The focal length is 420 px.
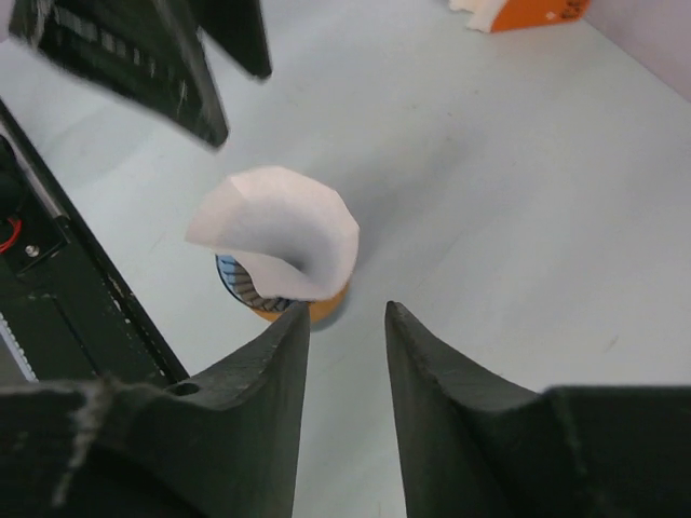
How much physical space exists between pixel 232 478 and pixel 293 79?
1.948 feet

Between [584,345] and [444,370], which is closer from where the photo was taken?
[444,370]

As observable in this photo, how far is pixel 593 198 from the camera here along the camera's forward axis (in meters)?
0.515

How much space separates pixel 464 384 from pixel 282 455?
48 millimetres

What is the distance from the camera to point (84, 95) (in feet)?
1.935

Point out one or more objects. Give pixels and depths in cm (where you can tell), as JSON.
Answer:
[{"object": "blue ribbed dripper", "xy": [240, 283], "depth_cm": 30.8}, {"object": "orange ring", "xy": [322, 311]}]

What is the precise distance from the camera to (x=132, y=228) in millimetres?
532

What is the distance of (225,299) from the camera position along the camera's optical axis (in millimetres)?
502

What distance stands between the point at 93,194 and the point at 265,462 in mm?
581

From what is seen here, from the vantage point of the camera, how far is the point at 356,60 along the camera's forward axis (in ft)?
1.918

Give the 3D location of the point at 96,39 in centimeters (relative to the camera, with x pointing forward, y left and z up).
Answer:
(16.6, 10.1, 8.8)

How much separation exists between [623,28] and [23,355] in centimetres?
86.6

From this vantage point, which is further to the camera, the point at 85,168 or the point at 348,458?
the point at 85,168

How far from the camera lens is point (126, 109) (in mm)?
580

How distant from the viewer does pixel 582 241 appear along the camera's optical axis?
501mm

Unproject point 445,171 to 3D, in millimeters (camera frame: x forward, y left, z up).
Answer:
(534, -120, 114)

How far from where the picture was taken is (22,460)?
0.101 feet

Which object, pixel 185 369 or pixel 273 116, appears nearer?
pixel 185 369
